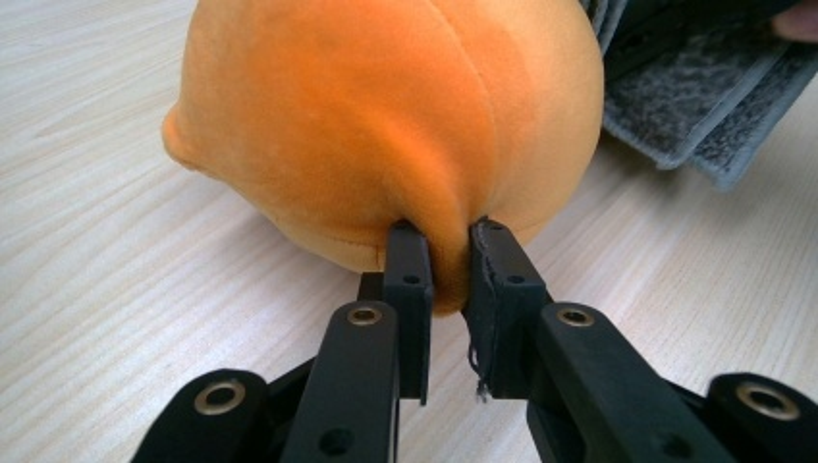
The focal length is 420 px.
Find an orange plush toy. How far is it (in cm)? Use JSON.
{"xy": [377, 110], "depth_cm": 8.3}
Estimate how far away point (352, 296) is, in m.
0.160
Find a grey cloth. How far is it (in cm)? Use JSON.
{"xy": [697, 107], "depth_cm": 15.7}
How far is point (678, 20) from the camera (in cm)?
14.9
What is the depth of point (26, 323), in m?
0.146
